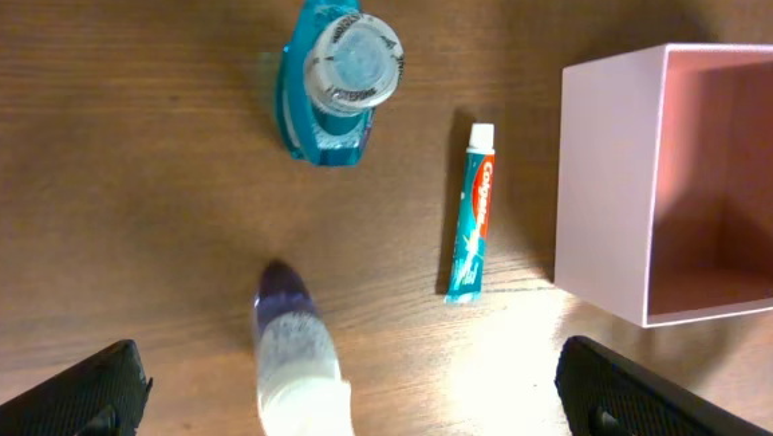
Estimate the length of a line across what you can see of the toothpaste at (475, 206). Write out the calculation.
Real span ≈ 14.6 cm
Edges: (462, 302), (487, 123)
Span in pixels = √((487 − 462)² + (302 − 123)²) = 181 px
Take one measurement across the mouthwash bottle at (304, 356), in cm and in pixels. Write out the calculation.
Real span ≈ 4.3 cm
Edges: (257, 363), (335, 352)
Span in pixels = √((335 − 257)² + (363 − 352)²) = 79 px
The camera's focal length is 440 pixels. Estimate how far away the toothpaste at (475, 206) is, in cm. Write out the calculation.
Distance = focal length × real span ÷ span in pixels = 440 × 14.6 ÷ 181 = 35.5 cm
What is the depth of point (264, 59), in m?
0.304
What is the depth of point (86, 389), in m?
0.075
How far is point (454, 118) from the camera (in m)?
0.345
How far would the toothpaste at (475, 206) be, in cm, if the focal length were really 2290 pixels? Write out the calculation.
Distance = focal length × real span ÷ span in pixels = 2290 × 14.6 ÷ 181 = 184.7 cm
